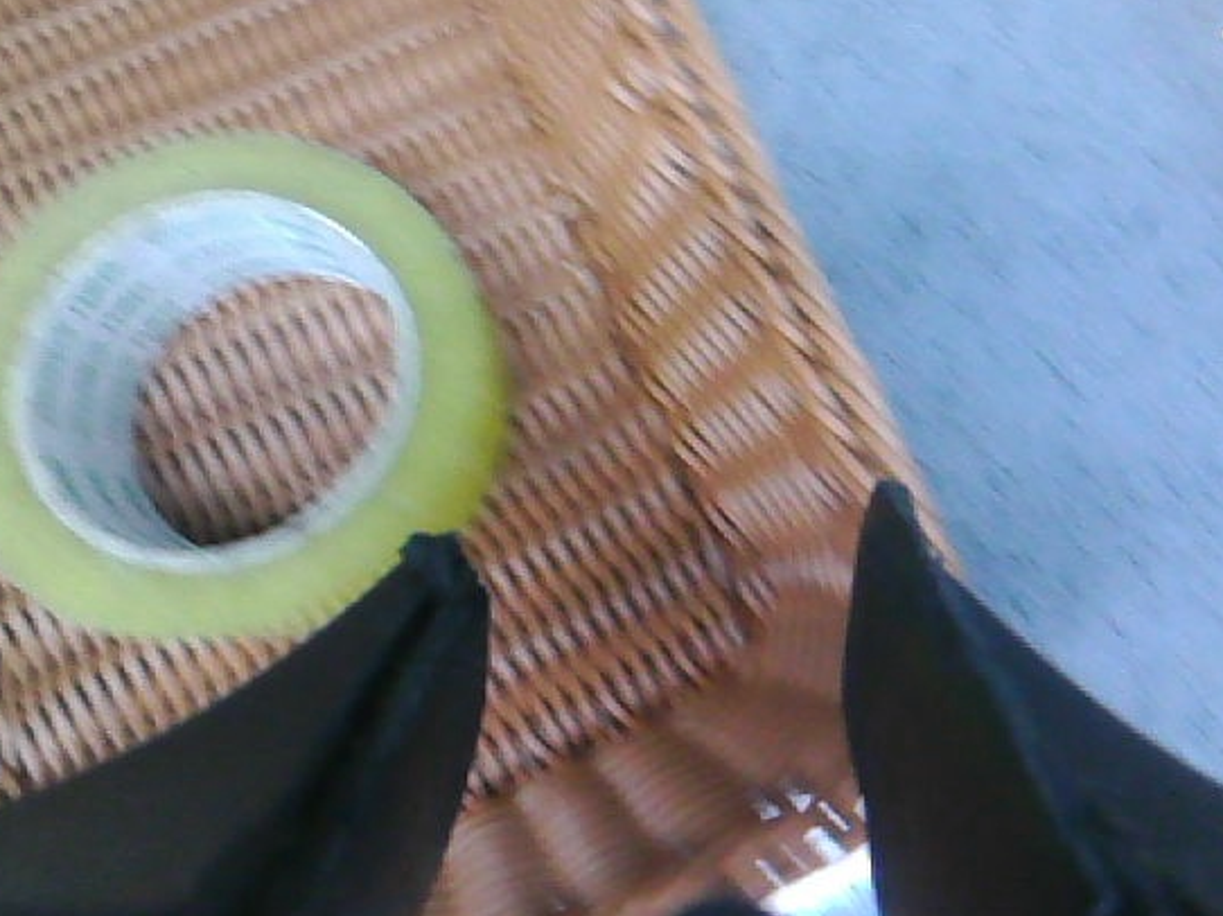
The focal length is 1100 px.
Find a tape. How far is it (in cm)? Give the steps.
Position in the image: (249, 556)
Edge pixels: (235, 136), (235, 635)
Size in the image = 635 − 136 = 499 px
Physical size ≈ 10.9 cm
Distance = focal length × physical size ÷ size in the image = 1100 × 10.9 ÷ 499 = 24.0 cm
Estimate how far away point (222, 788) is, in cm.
7.0
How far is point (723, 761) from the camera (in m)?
0.238
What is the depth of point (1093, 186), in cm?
32.1
